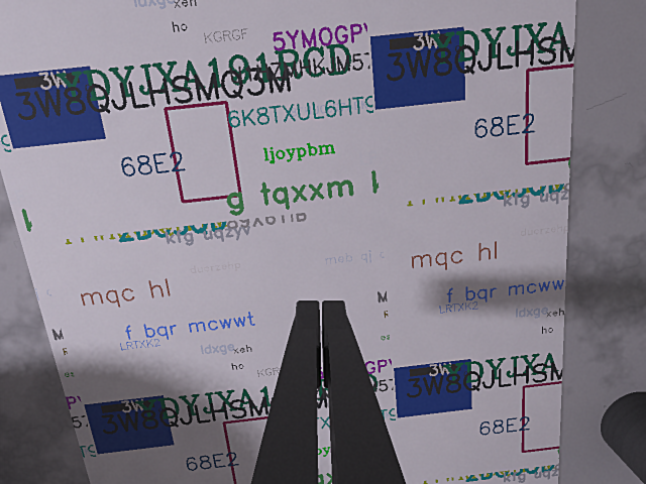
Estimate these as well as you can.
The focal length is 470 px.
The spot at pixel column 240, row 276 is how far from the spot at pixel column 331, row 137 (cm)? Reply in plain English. Best guess: 6.4 centimetres.
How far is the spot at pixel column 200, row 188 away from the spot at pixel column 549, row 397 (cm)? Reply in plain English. About 17.3 centimetres.
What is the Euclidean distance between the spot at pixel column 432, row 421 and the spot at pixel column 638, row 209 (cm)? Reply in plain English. That's roughly 12.2 centimetres.
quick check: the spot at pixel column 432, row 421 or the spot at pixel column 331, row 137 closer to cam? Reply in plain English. Looks like the spot at pixel column 331, row 137.
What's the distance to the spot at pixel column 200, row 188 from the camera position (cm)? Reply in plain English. The depth is 17.6 centimetres.
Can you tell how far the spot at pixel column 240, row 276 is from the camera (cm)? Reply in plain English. Close to 18.6 centimetres.
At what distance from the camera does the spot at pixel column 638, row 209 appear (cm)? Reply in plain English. Roughly 18.7 centimetres.
